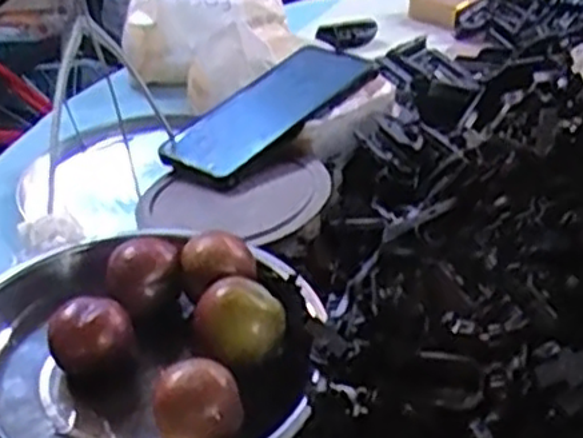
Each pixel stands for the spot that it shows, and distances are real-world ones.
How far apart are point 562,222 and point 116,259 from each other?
9.31 inches

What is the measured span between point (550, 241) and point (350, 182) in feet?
0.737

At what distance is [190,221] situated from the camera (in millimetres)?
538

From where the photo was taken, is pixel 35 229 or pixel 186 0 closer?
pixel 35 229

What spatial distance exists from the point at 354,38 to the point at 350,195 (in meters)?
0.306

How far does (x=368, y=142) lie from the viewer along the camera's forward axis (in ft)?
1.883

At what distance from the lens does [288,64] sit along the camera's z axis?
66.4cm

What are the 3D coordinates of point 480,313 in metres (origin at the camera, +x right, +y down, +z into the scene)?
(0.082, 0.041, 0.352)

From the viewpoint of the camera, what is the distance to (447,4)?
87.4cm

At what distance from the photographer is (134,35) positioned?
0.737 m

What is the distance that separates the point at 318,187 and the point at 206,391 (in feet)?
0.696

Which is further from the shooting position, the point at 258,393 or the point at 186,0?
the point at 186,0

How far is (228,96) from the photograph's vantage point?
65.6 cm

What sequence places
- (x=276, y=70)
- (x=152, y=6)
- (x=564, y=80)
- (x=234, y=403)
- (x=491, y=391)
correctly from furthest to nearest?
1. (x=152, y=6)
2. (x=276, y=70)
3. (x=564, y=80)
4. (x=234, y=403)
5. (x=491, y=391)

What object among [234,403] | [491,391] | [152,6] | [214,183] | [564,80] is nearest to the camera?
[491,391]

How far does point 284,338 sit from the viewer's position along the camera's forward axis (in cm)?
41.7

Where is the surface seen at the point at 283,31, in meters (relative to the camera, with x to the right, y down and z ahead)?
(-0.007, -0.166, 0.723)

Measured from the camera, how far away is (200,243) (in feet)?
1.517

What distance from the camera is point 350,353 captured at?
0.392 metres

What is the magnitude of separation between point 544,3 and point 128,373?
1.932 ft

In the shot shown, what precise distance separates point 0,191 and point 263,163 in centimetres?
18.7

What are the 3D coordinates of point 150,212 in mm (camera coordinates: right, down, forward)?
(-98, -4, 564)

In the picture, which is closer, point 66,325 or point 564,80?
point 66,325
